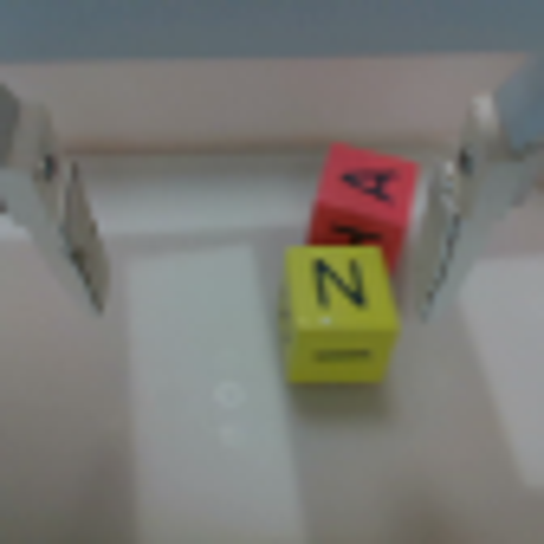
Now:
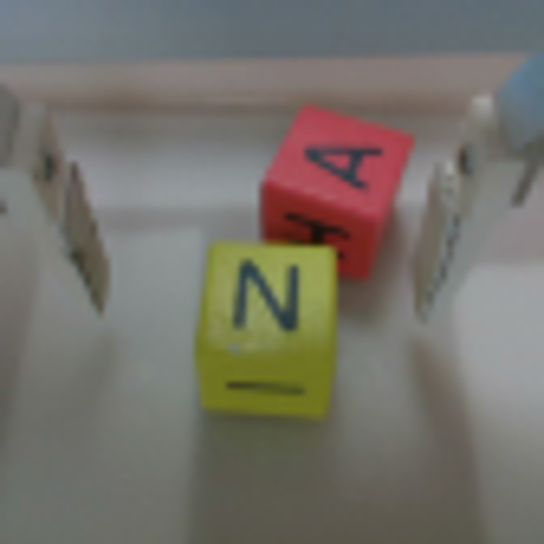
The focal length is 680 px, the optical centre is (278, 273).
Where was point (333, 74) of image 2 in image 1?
[334, 119]
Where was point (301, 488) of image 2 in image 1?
[372, 435]
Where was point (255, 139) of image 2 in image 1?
[278, 173]
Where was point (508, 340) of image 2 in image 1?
[503, 310]
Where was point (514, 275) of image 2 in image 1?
[498, 263]
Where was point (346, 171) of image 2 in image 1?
[374, 190]
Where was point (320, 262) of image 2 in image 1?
[372, 256]
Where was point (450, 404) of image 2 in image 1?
[470, 361]
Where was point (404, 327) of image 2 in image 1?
[425, 308]
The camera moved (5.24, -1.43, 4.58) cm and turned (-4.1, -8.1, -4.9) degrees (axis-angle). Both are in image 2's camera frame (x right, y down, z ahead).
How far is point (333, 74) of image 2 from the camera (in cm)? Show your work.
Same point in image 1: (334, 119)
Lens distortion: small
Corrected for the turn = (334, 119) rotated by (4.1, 8.1, 4.9) degrees = (450, 72)
Shift in x = 450 − 333 = 117 px
Pixels from centre = 450 − 278 = 172 px
Depth = (focal length × move right − pixels from centre × move ahead) / shift = (680 × 5.24 − 172 × 4.58) / 117 = (3563.2 − 787.76) / 117 = 2775.44 / 117 = 23.7 cm
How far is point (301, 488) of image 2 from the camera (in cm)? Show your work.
Same point in image 1: (372, 435)
Lens distortion: small
Corrected for the turn = (372, 435) rotated by (4.1, 8.1, 4.9) degrees = (458, 400)
Shift in x = 458 − 301 = 157 px
Pixels from centre = 458 − 278 = 180 px
Depth = (focal length × move right − pixels from centre × move ahead) / shift = (680 × 5.24 − 180 × 4.58) / 157 = (3563.2 − 824.4) / 157 = 2738.8 / 157 = 17.4 cm
